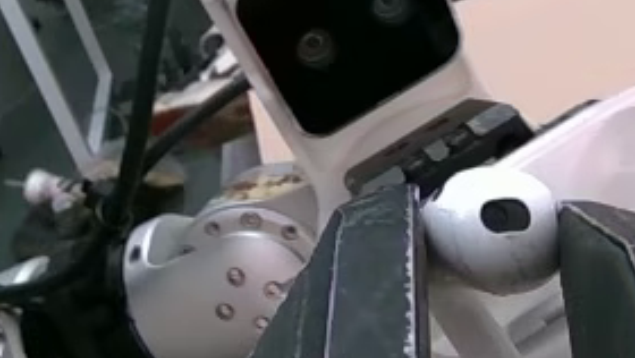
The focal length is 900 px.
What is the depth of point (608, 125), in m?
0.15
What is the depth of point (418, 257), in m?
0.08
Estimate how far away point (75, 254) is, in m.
0.27
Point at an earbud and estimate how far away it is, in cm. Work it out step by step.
Location: (490, 223)
Edge pixels: (490, 168), (490, 293)
Apparent span = 293 - 168 = 125 px
Real span ≈ 1.4 cm
Distance = focal length * real span / apparent span = 900 * 1.4 / 125 = 10.1 cm
